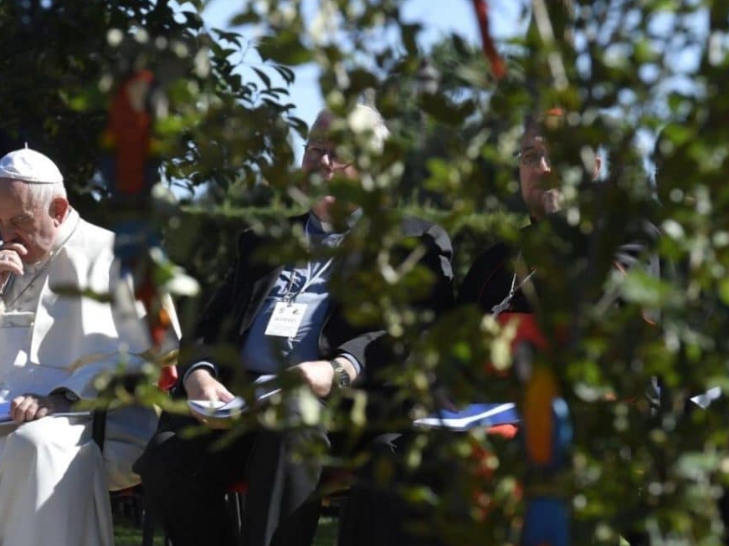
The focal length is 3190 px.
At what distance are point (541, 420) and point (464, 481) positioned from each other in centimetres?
31

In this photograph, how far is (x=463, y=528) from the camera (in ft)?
14.1

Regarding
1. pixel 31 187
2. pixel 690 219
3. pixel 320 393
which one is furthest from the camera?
pixel 31 187

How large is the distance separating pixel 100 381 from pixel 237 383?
201mm

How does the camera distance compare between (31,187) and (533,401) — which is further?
(31,187)

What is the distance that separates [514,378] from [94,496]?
20.8ft

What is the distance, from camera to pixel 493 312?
1006cm

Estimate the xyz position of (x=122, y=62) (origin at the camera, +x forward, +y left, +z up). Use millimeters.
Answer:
(4233, 321, 280)

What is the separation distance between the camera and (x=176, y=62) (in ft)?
13.8

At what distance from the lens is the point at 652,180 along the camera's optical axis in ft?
14.1

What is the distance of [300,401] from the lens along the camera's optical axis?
4.55 meters

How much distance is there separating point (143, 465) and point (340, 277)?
5.57 meters

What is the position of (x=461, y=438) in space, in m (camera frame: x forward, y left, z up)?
(4.71, -0.14, -0.24)

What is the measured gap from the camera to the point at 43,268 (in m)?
11.7

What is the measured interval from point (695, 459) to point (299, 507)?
17.5 feet

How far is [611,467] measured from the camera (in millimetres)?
4240

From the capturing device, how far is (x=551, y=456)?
4.08m

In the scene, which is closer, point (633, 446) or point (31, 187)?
point (633, 446)

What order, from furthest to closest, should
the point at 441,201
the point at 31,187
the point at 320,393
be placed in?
the point at 31,187 > the point at 320,393 > the point at 441,201

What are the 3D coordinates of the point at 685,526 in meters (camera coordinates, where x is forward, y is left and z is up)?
(4.14, -0.42, -0.33)

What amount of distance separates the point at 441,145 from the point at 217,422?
15.6 feet

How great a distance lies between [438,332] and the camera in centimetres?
421

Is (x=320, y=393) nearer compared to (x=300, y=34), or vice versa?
(x=300, y=34)
